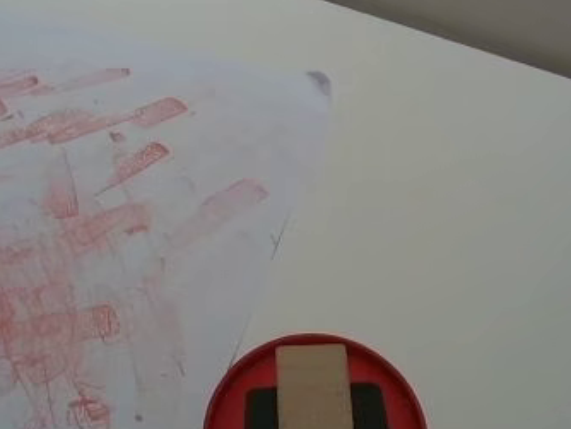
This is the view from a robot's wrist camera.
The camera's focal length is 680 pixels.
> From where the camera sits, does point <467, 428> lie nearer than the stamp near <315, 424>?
no
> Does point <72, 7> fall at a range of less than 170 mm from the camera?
no
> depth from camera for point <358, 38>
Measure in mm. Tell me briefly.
Measured from the camera, point <358, 38> is 313 mm away.
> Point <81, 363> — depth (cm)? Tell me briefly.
The range from the camera to point <81, 363> is 21.1 cm.
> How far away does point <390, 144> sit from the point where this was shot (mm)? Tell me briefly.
The range from the camera to point <390, 144> is 278 mm.
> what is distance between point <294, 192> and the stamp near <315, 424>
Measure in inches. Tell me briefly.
The distance of point <294, 192> from the stamp near <315, 424> is about 5.0 in.
